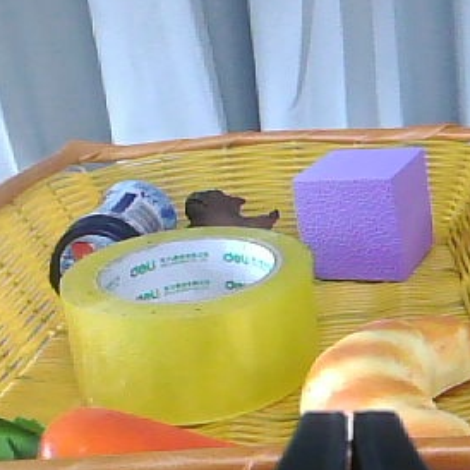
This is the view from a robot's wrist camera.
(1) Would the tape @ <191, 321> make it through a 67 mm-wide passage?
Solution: No.
